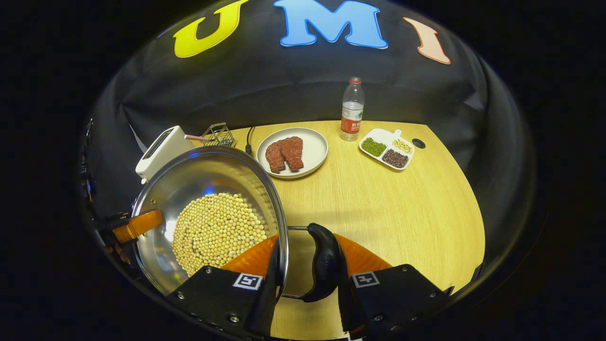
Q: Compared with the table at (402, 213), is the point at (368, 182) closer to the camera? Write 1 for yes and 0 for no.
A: 0
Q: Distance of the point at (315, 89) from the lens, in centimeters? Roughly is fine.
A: 44 cm
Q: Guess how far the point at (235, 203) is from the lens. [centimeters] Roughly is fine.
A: 19 cm
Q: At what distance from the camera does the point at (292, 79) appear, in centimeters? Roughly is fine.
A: 40 cm
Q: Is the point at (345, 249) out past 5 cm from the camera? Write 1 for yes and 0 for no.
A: 1
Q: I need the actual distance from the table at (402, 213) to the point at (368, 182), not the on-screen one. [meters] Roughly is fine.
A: 0.12 m
